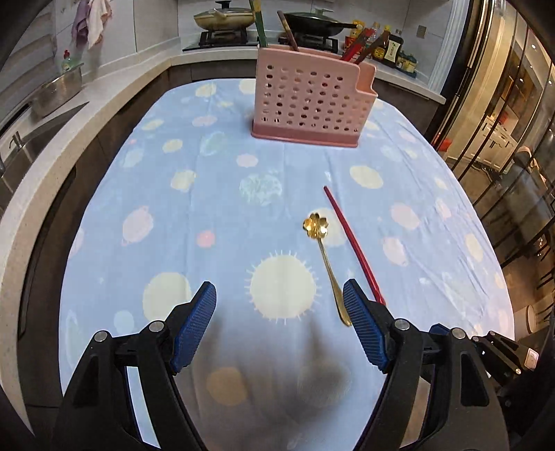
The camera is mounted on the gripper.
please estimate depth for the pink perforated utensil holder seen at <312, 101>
about 26.3cm
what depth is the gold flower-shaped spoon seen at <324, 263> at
about 20.7cm
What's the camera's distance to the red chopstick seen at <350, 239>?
about 22.5cm
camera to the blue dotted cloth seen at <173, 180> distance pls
about 24.5cm
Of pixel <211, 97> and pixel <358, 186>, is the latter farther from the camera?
no
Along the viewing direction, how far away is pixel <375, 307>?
about 8.7cm
